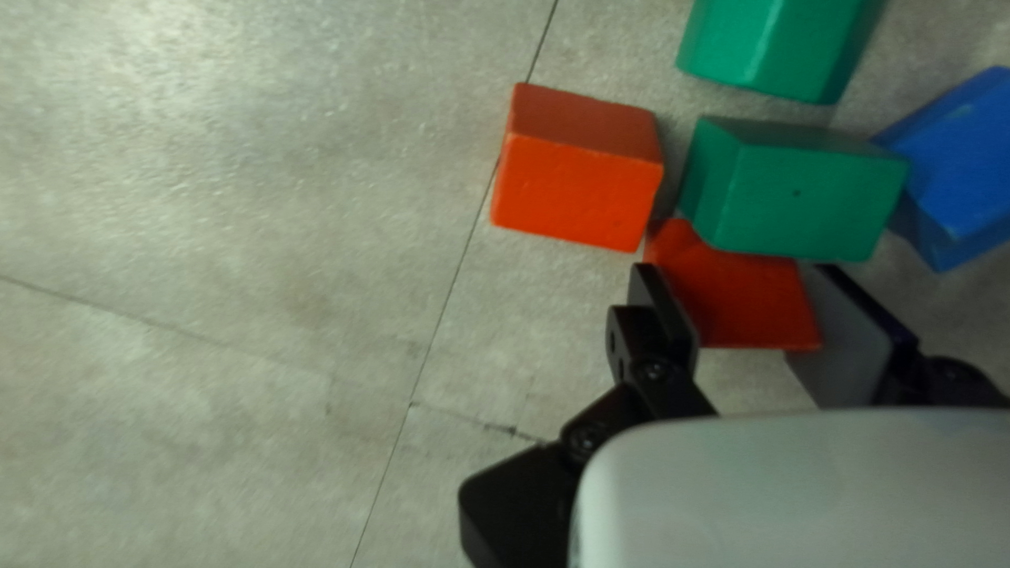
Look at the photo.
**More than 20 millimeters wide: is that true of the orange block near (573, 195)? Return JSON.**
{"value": true}

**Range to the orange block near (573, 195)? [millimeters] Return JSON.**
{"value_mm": 140}

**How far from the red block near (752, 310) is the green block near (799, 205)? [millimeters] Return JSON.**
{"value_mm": 31}

